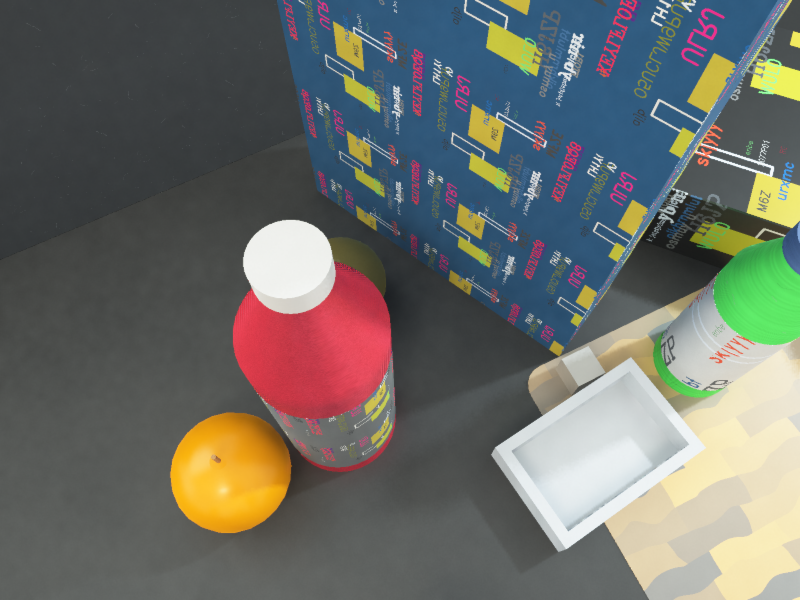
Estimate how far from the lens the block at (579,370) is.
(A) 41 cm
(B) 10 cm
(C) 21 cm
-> (A) 41 cm
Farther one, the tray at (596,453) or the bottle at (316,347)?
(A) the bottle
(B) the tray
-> (B) the tray
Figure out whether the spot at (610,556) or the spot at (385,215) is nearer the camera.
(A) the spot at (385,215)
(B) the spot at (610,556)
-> (B) the spot at (610,556)
